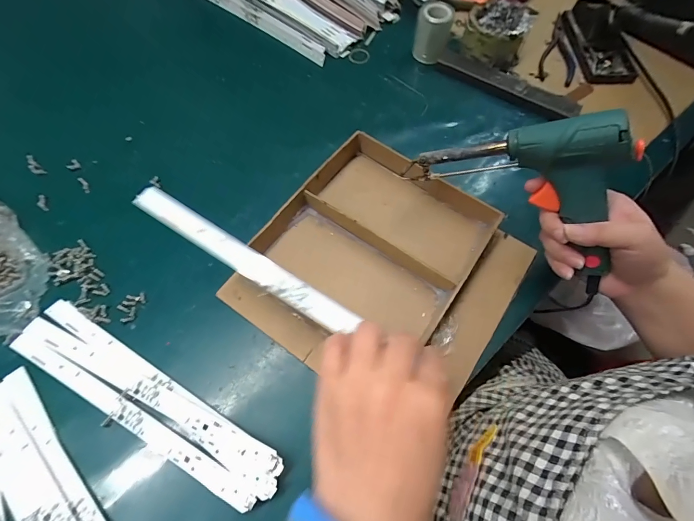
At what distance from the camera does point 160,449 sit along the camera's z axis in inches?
12.24

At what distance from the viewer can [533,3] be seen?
23.87 inches

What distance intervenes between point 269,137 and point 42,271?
30.1cm

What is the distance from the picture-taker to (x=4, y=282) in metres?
0.376

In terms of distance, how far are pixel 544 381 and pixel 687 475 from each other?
27.1 centimetres

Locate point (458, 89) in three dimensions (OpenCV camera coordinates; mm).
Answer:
(164, -250, 516)

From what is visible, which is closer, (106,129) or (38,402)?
(38,402)

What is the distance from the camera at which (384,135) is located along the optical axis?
47.2 cm

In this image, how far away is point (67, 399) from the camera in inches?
13.03

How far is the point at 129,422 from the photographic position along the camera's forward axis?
32.2cm

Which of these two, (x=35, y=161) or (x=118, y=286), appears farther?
(x=35, y=161)

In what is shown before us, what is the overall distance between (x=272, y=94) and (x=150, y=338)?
0.364m

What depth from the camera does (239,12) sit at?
0.583m

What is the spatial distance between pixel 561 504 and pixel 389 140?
414 mm

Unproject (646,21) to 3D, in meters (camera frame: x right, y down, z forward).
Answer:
(0.406, -0.325, 0.479)

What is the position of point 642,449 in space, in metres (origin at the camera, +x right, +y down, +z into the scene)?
(0.140, 0.090, 0.167)

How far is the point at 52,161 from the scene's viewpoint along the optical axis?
0.447 m

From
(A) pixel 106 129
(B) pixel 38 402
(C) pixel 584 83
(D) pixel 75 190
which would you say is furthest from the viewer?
(C) pixel 584 83

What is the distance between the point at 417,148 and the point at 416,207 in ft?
0.313

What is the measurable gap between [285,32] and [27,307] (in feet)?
1.671

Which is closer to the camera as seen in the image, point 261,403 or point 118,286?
point 261,403

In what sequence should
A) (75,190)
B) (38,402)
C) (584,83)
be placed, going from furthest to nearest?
1. (584,83)
2. (75,190)
3. (38,402)

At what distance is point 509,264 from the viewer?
1.308ft
